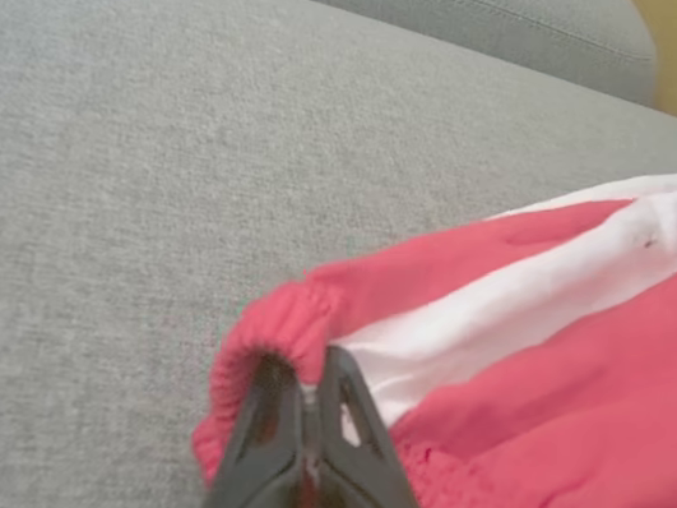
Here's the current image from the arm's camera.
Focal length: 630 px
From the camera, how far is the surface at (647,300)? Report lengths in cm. Approximately 18.2 cm.
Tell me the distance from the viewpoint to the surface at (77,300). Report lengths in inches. Approximately 5.2 in.
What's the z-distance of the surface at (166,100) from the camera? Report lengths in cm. Approximately 19.4 cm.
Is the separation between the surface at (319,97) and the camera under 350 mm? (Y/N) Y.
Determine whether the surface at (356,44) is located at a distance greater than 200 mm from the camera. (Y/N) Y.
